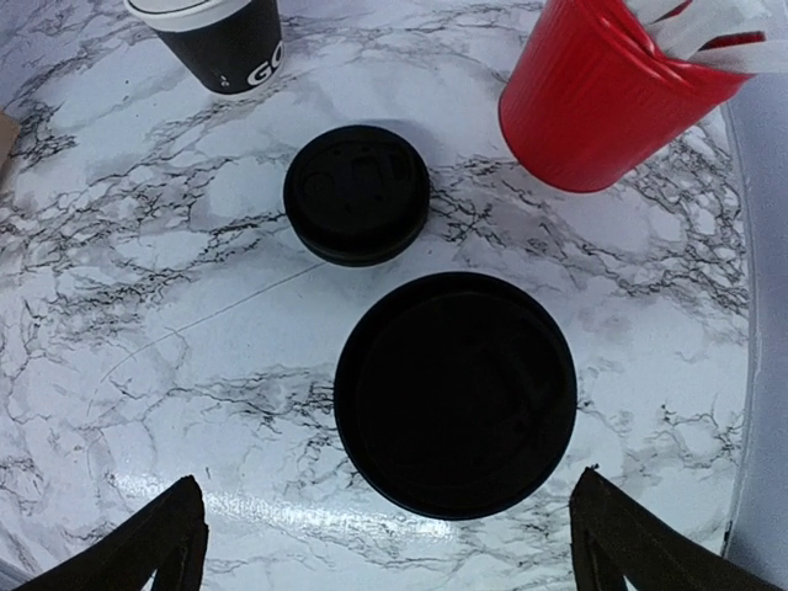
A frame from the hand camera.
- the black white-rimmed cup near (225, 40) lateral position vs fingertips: 8.9cm left
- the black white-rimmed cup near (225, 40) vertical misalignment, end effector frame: 12.8cm up
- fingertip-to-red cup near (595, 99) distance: 18.6cm
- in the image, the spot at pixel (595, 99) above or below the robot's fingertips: above
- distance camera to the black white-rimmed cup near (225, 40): 19.9cm
